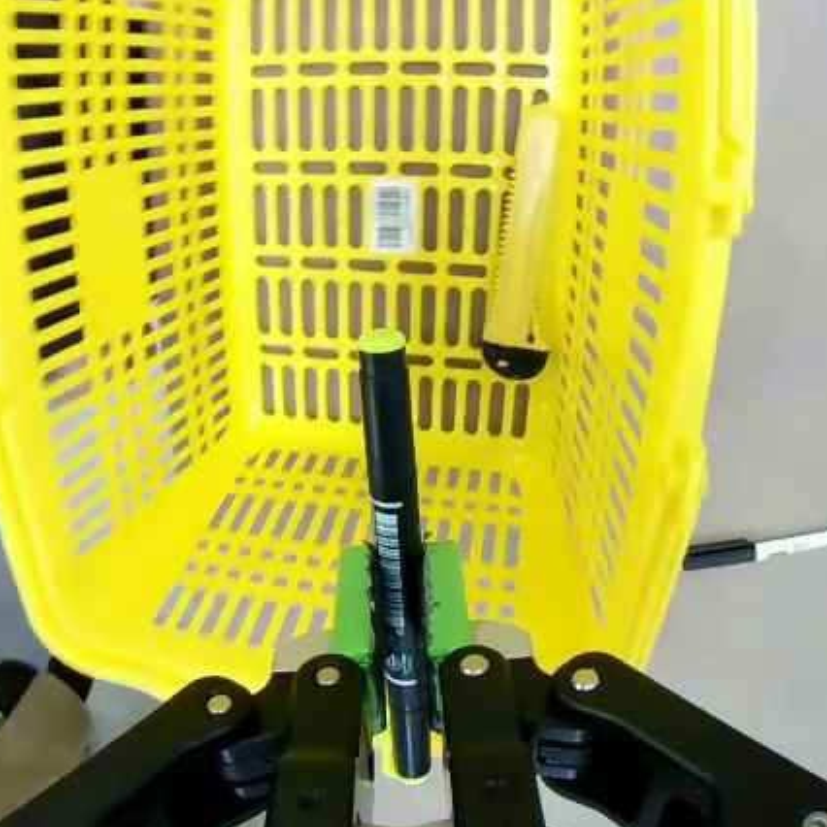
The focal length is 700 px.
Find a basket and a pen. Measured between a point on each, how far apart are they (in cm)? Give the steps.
Basket: at (651, 195), depth ≈ 20.9 cm
Pen: at (389, 449), depth ≈ 12.9 cm
Gap across the image ≈ 11.4 cm
Depth gap = 20.9 − 12.9 = 8.0 cm
Total distance = √(gap across the image² + depth gap²) = √(11.4² + 8.0²) = 13.9 cm
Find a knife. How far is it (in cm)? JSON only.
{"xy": [525, 233], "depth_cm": 34.3}
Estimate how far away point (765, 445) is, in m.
0.374
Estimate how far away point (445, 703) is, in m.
0.095
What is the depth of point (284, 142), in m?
0.373
